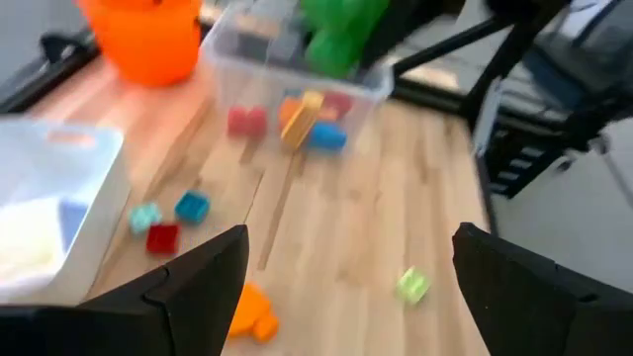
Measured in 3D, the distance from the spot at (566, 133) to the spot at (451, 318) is 0.55 m.
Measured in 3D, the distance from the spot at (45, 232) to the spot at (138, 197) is 0.11 m.
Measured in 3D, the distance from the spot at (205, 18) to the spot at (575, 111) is 0.83 m.
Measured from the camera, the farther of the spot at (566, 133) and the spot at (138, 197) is the spot at (566, 133).
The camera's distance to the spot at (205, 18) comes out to 0.72 m.
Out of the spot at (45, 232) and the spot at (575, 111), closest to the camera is the spot at (45, 232).
